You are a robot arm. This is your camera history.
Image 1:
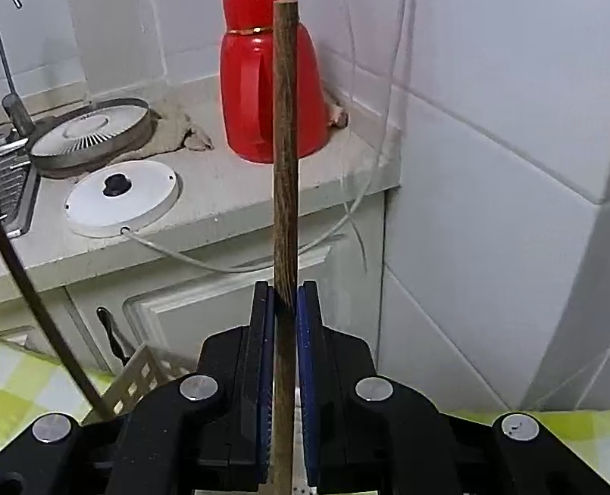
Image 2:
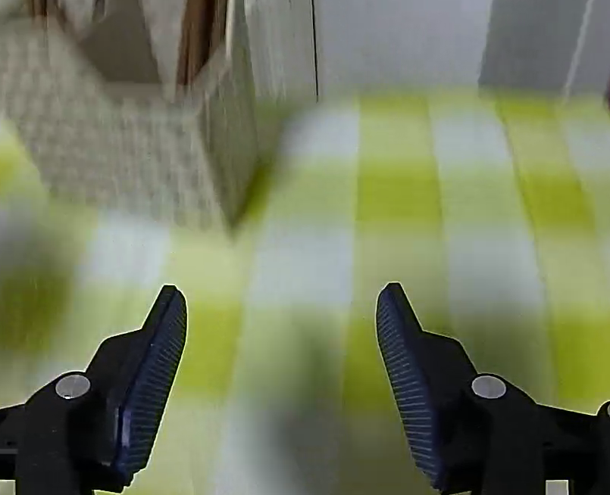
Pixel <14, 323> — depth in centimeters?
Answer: 25.3 centimeters.
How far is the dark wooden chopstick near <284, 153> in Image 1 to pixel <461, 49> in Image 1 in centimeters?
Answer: 36.6 centimeters.
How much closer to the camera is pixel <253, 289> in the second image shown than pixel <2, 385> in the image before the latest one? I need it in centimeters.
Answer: 18.4 centimeters.
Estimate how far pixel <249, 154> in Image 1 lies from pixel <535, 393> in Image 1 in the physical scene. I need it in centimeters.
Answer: 47.0 centimeters.
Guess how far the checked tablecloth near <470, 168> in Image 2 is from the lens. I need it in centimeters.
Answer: 31.0 centimeters.
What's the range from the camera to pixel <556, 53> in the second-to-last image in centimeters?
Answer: 29.8 centimeters.
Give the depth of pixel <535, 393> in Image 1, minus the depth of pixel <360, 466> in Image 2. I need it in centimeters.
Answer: 28.1 centimeters.
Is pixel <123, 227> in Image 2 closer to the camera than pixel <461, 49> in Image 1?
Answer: Yep.
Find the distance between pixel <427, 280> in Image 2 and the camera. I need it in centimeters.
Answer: 26.1 centimeters.
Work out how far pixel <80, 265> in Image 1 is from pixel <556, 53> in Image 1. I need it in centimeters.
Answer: 51.8 centimeters.
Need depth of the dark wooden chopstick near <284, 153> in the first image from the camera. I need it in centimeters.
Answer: 11.5 centimeters.
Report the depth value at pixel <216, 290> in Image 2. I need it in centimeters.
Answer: 26.5 centimeters.
